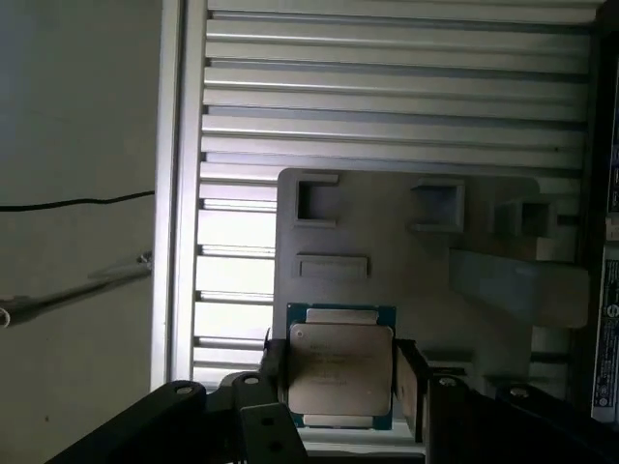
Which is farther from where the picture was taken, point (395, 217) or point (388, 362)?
point (395, 217)

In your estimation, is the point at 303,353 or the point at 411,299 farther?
the point at 411,299

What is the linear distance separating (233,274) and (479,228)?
0.209 m

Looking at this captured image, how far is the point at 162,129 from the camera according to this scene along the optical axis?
0.322 metres

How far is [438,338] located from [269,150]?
0.213m

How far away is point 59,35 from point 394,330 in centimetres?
142.5

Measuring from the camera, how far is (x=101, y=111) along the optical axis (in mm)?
1152

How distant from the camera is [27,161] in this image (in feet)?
3.805

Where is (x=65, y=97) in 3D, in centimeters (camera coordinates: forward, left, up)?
(115.3, 74.7, 42.6)

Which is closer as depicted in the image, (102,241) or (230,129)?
(230,129)

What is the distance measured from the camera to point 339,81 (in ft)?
1.048

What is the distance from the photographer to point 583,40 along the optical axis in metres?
0.314

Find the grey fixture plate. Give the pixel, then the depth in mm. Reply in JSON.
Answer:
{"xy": [387, 243], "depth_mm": 316}

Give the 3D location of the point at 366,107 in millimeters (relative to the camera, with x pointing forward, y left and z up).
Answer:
(320, -47, 108)

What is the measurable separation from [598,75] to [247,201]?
29.8cm

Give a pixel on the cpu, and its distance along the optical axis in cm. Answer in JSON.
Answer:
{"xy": [340, 353], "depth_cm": 15.5}

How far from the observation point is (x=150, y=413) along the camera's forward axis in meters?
0.091

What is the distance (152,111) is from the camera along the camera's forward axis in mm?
1150

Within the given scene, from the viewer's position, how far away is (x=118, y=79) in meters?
1.148
